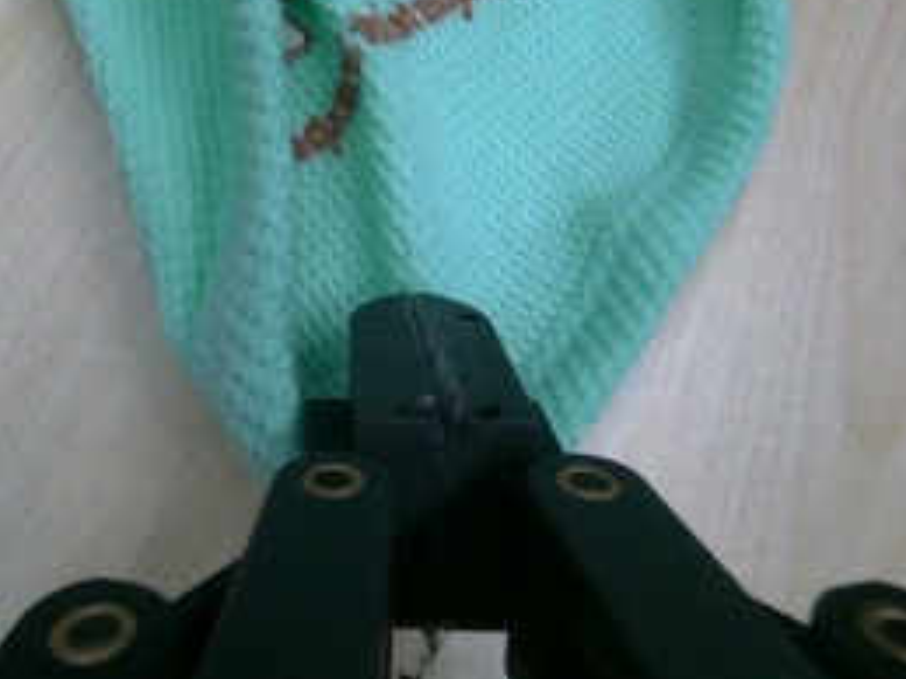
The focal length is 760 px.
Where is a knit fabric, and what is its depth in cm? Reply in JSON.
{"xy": [435, 82], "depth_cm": 11.1}
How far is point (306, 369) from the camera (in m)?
0.096
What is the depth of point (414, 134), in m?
0.103
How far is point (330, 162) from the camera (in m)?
0.101
